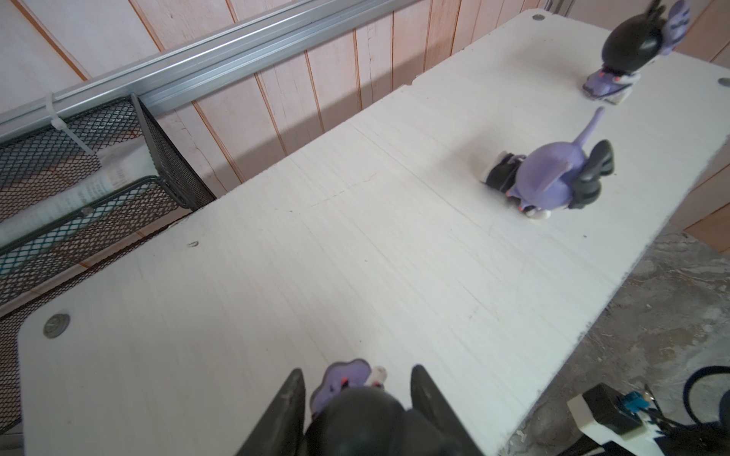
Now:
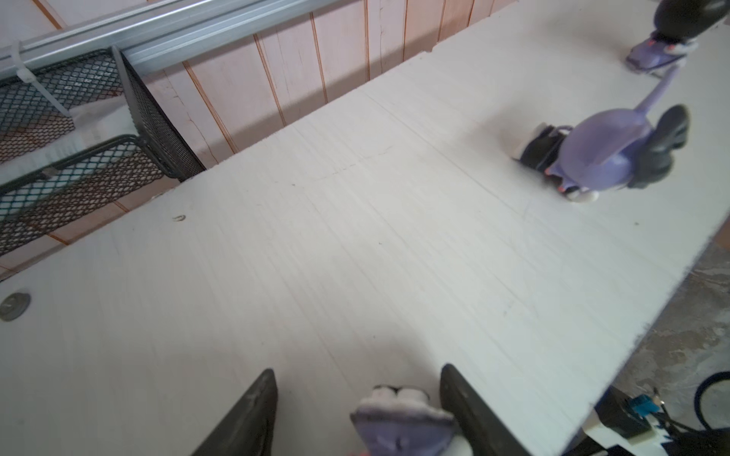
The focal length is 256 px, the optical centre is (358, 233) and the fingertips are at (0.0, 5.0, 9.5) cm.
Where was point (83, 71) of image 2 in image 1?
[106, 116]
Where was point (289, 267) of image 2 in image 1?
[288, 284]
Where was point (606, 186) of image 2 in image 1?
[553, 206]
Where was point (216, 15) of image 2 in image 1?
[220, 60]
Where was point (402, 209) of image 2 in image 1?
[385, 230]
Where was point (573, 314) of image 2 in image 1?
[528, 316]
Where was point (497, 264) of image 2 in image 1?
[465, 275]
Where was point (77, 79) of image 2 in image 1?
[101, 123]
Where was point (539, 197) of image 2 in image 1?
[502, 215]
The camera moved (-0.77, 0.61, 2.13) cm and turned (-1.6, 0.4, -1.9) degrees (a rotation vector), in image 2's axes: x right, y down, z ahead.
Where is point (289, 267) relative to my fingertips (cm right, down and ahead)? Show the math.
In image 1: (288, 284)
Lens distortion: small
Corrected for the turn = (288, 284) rotated by (1.6, -0.4, 1.9) degrees = (285, 274)
Disparity in y = 274 - 267 = 7 px, too small to triangulate
Depth ≈ 11.8 cm
Right of the camera = (x - centre x) * depth / focal length = (289 - 358) * 11.8 / 256 = -3.2 cm
Down from the camera = (y - centre y) * depth / focal length = (267 - 233) * 11.8 / 256 = 1.6 cm
From the fingertips = (right, down, depth) - fingertips = (-3.2, 1.6, 11.8) - (0.0, 5.0, 9.5) = (-3.2, -3.4, 2.3) cm
Between the fingers? no
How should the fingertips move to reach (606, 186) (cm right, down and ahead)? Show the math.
In image 1: (553, 206)
Lens distortion: small
Corrected for the turn = (553, 206) rotated by (1.6, -0.4, 1.9) degrees = (552, 205)
Disparity in x = 552 - 606 = -54 px
Pixels from centre = 552 - 358 = 194 px
Depth = (focal length * move right - pixels from centre * move ahead) / disparity = (256 * (-0.77) - 194 * 2.13) / (-54) = (-197.12 - 413.22) / (-54) = -610.34 / (-54) = 11.3 cm
Right of the camera = (x - centre x) * depth / focal length = (606 - 358) * 11.3 / 256 = 10.9 cm
Down from the camera = (y - centre y) * depth / focal length = (186 - 233) * 11.3 / 256 = -2.1 cm
From the fingertips = (right, down, depth) - fingertips = (10.9, -2.1, 11.3) - (0.0, 5.0, 9.5) = (10.9, -7.1, 1.8) cm
Between the fingers? no
